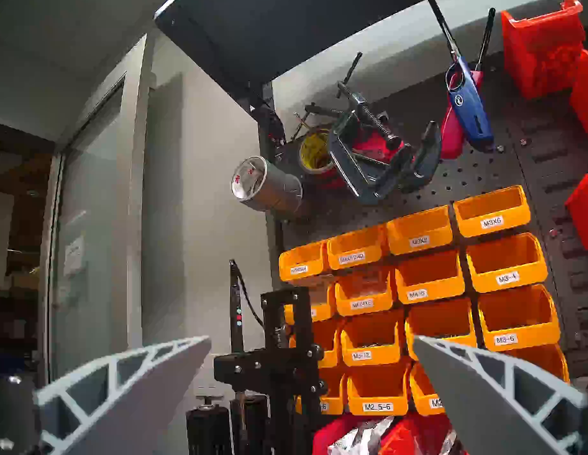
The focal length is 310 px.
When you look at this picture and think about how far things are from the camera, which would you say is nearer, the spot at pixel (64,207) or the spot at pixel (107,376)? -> the spot at pixel (107,376)
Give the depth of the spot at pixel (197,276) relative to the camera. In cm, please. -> 97.9 cm
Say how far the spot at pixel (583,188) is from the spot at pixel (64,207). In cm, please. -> 195.2 cm
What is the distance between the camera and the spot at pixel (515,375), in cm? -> 6.6 cm
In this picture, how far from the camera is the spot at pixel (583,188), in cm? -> 30.3 cm
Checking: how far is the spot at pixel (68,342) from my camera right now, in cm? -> 122.5 cm
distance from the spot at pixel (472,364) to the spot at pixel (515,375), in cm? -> 1.1 cm
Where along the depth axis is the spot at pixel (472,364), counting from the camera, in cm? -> 7.2 cm
